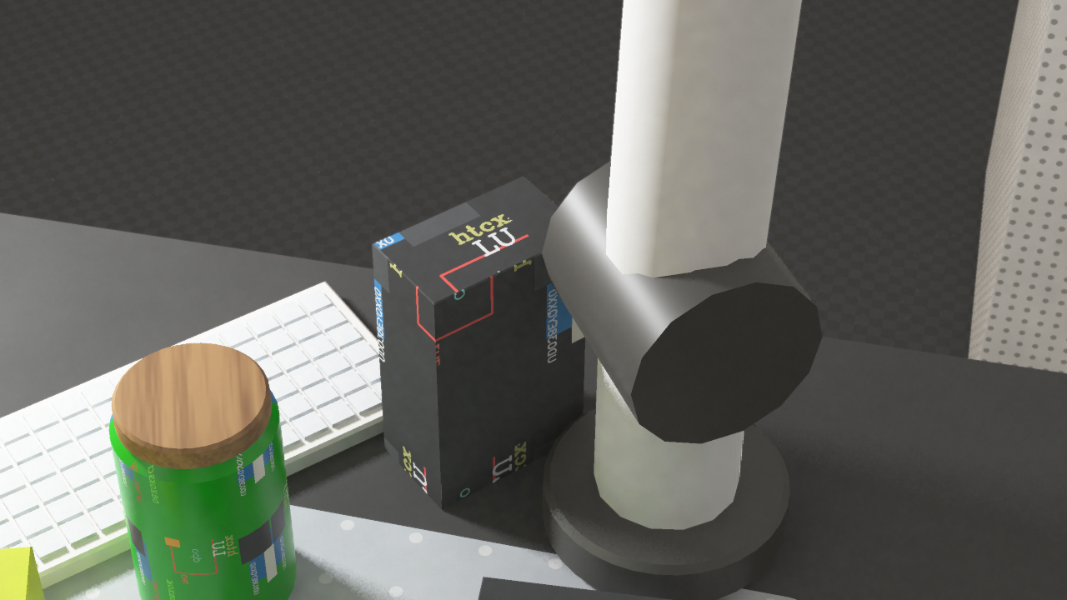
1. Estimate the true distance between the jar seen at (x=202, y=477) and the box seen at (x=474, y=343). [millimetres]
As the crow flies, the jar seen at (x=202, y=477) to the box seen at (x=474, y=343) is 177 mm.
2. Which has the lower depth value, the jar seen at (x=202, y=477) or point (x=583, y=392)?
From the camera's viewpoint, the closer of the jar seen at (x=202, y=477) and point (x=583, y=392) is the jar seen at (x=202, y=477).
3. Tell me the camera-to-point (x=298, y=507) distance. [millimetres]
From where the picture was taken, point (x=298, y=507) is about 1234 mm away.
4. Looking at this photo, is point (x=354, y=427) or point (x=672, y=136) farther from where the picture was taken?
As for point (x=354, y=427) and point (x=672, y=136), the farther away is point (x=354, y=427).
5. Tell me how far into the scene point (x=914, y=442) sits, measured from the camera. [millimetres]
The camera is separated from point (x=914, y=442) by 1276 mm.
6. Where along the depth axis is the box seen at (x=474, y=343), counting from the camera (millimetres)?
The box seen at (x=474, y=343) is at a depth of 1163 mm.
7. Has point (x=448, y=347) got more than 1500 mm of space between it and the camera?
No.
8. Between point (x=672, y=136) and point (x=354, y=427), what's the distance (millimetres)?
The vector from point (x=672, y=136) to point (x=354, y=427) has a length of 356 mm.
